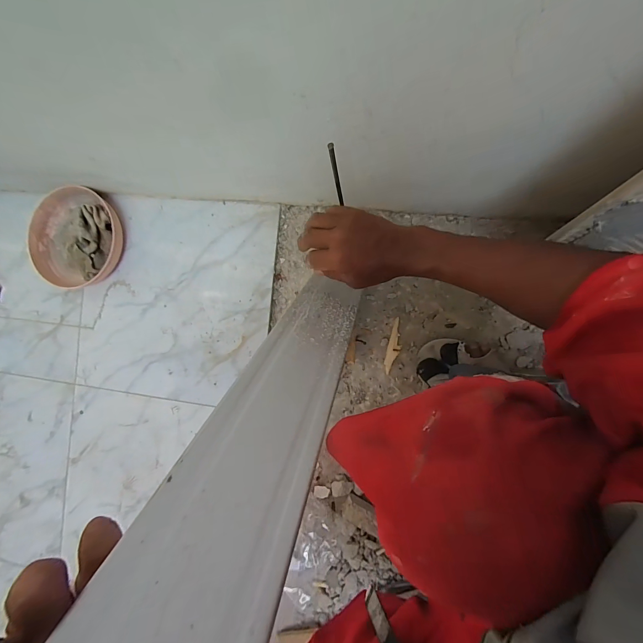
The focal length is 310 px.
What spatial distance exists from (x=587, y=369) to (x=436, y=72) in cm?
23.5

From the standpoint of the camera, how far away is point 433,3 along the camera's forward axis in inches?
7.32

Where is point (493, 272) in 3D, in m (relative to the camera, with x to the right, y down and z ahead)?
(0.162, -0.047, 0.297)

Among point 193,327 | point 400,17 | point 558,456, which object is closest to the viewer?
point 558,456

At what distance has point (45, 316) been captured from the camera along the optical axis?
63.8 cm

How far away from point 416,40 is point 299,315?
0.768ft

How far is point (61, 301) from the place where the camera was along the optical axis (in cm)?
63.5

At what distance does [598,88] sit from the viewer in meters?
0.234

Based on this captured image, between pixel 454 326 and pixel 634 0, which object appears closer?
pixel 634 0

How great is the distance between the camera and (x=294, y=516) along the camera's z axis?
16.3cm

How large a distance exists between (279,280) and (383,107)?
33.6cm

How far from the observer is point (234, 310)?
0.570m

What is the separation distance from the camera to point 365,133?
324 millimetres

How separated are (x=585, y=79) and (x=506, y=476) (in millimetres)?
279

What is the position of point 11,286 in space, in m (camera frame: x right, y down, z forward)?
(-0.646, -0.073, 0.657)

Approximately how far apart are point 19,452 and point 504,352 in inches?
38.27

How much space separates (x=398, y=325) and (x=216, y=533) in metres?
0.438

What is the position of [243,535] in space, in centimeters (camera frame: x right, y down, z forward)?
(-3.7, 10.2, 15.0)

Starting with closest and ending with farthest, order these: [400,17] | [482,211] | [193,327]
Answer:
[400,17], [482,211], [193,327]

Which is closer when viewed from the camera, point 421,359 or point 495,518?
point 495,518

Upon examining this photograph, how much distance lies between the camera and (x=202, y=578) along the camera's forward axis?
0.134m

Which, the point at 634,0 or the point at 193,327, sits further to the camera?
the point at 193,327

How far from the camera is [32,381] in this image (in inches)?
25.14
